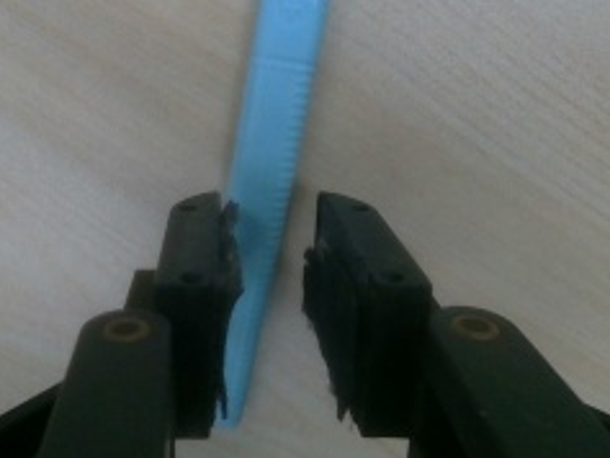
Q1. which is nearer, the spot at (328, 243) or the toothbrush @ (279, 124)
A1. the spot at (328, 243)

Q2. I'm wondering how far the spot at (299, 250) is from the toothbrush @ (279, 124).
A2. 3 cm

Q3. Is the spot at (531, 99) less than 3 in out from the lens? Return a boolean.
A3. false

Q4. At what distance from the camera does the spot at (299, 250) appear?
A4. 13 cm

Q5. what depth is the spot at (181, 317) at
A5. 7 cm

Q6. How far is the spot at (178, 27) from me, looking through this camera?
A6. 11 cm

